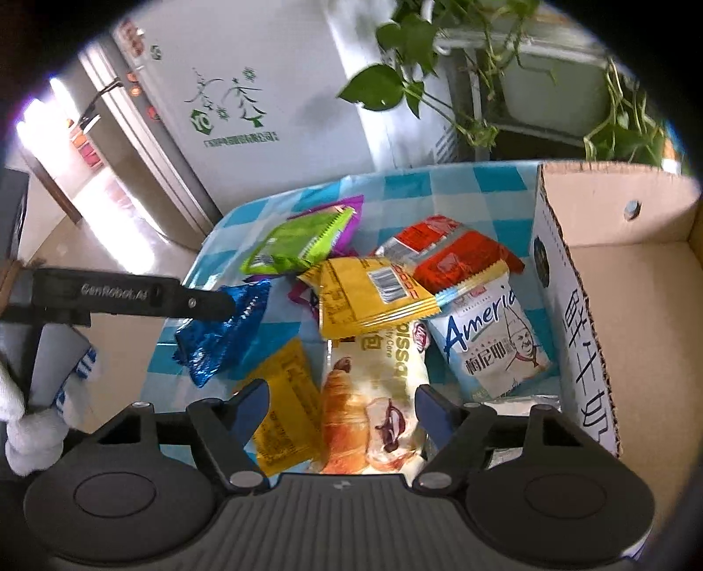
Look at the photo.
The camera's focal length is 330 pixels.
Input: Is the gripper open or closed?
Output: Open
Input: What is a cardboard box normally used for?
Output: Storing or shipping things
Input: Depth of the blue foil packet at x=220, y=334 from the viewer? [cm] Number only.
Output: 21.7
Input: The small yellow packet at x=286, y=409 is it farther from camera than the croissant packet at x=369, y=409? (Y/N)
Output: Y.
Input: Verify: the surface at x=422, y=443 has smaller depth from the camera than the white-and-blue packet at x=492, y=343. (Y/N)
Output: Y.
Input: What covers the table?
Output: A blue and white checkered cloth
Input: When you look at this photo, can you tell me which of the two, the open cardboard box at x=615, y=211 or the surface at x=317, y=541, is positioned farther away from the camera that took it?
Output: open cardboard box at x=615, y=211
